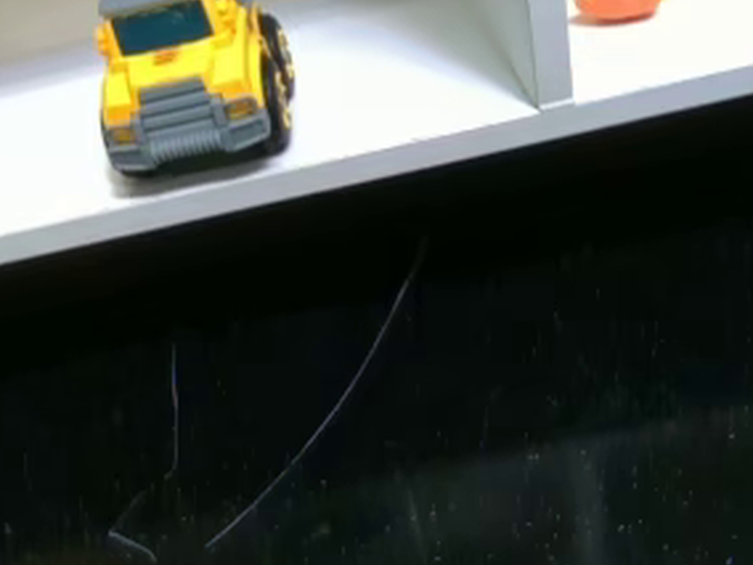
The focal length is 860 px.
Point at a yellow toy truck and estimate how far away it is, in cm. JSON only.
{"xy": [197, 88], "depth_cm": 28.1}
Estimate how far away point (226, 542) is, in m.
0.289
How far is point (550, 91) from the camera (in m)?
0.294
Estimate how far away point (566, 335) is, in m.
0.339
